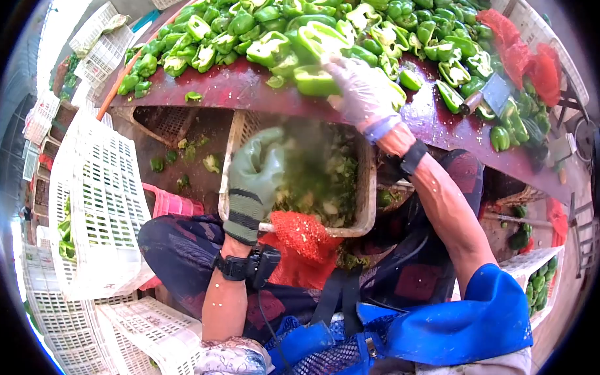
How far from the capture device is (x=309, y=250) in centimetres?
39.5

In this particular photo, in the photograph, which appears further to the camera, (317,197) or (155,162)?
(155,162)

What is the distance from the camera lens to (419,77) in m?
0.370

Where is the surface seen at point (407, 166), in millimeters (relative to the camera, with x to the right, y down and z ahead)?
(149, -27, 249)

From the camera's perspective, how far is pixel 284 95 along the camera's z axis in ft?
1.347

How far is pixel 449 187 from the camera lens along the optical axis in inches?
9.08

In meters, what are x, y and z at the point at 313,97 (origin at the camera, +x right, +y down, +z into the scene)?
(0.028, -0.187, 0.390)

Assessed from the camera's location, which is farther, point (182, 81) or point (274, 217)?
point (182, 81)

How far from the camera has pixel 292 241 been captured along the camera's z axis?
0.388 meters

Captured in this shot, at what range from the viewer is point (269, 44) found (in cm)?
35.4

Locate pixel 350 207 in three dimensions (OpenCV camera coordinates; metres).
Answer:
(0.157, 0.062, 0.611)

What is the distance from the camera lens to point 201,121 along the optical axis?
0.858 metres

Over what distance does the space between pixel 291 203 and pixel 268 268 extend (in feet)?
1.050

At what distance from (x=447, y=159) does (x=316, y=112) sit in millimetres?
279

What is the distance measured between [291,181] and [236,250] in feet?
1.279

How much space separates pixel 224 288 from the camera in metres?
0.239

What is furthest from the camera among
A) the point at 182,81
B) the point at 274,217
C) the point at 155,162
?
the point at 155,162

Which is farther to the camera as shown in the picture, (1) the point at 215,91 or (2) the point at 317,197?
(2) the point at 317,197

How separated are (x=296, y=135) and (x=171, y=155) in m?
0.648

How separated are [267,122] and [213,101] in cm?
27.2

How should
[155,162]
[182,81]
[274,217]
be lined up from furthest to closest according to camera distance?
[155,162] → [182,81] → [274,217]

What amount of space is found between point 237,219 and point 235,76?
15.24 inches

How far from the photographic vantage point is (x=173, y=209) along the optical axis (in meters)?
0.572
